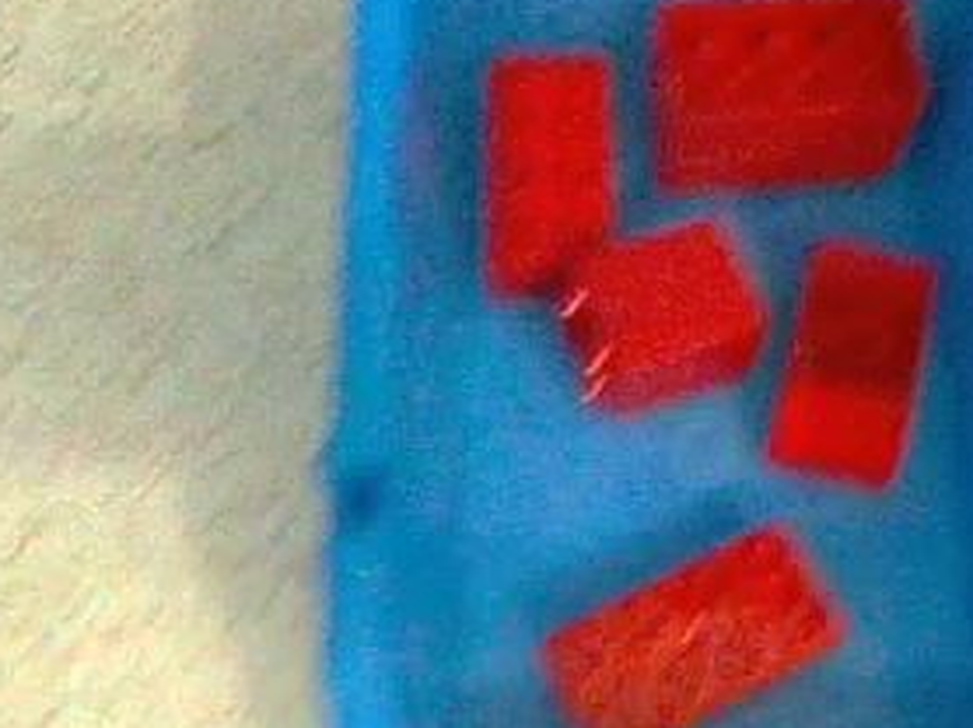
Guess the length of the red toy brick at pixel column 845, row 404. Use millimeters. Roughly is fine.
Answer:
about 58mm
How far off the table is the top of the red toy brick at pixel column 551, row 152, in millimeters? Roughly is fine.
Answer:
about 26mm
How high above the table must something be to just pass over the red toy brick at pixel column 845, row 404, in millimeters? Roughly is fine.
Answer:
about 23mm
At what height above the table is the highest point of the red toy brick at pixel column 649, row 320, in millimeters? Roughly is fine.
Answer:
about 35mm
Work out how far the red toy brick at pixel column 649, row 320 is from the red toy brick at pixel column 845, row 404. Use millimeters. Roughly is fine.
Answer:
about 52mm
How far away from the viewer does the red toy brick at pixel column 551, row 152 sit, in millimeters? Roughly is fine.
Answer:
about 348mm
